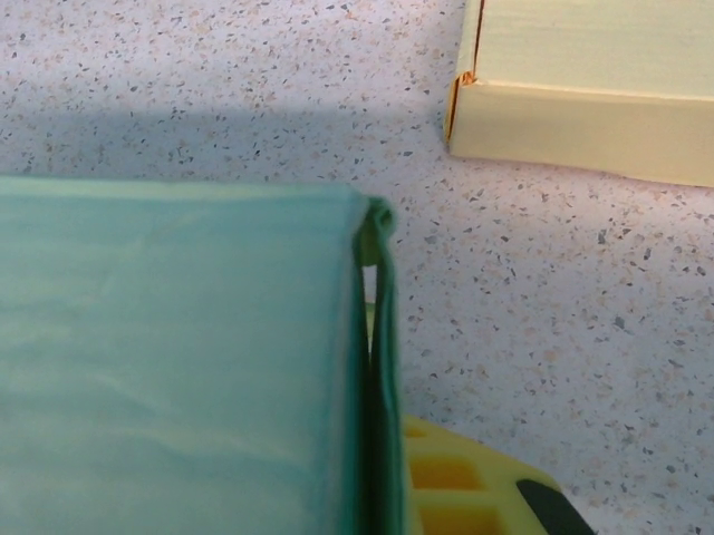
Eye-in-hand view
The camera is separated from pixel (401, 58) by 19.5 cm.
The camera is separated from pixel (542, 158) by 16.2 cm.
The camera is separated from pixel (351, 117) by 18.9 cm.
